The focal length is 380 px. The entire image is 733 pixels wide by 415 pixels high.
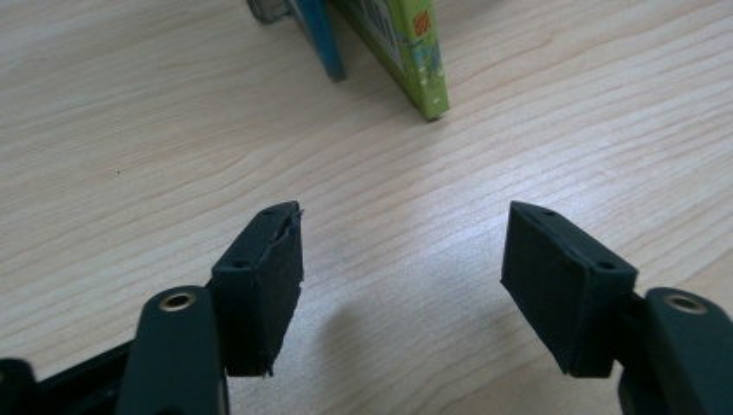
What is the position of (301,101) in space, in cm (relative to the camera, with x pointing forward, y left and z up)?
(17.9, 3.2, 5.2)

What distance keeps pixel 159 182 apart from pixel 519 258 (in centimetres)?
14.8

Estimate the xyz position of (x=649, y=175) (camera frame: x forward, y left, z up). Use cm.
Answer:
(13.2, -10.0, 1.2)

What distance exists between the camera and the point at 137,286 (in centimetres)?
13.4

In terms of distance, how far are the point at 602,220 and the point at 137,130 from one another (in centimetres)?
20.5

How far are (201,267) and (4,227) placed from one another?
9.8 cm

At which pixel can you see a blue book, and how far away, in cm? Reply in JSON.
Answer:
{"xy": [320, 40], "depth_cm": 17.1}

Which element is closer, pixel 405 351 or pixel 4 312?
pixel 405 351

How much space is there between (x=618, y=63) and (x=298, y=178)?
0.151 m

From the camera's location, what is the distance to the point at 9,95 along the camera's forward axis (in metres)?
0.216

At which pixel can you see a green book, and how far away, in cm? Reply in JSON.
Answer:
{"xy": [407, 52], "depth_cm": 13.6}

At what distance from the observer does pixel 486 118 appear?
0.518 ft

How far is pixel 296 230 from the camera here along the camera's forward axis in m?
0.093

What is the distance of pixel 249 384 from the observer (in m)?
0.111

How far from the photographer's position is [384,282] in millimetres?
123

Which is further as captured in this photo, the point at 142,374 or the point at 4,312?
the point at 4,312

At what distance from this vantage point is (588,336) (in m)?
0.064

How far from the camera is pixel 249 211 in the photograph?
0.146 m

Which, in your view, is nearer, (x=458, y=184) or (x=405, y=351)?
(x=405, y=351)
